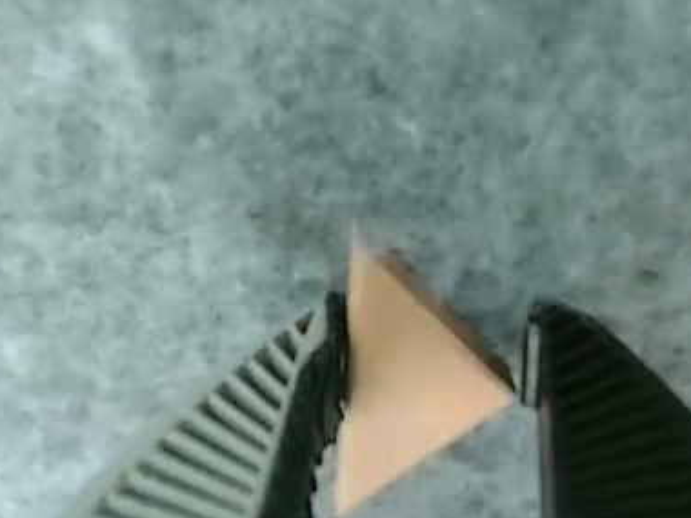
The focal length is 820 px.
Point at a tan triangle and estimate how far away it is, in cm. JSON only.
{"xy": [406, 400], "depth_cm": 12.0}
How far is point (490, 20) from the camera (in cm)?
10.1
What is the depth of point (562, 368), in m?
0.107
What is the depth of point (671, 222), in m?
0.114
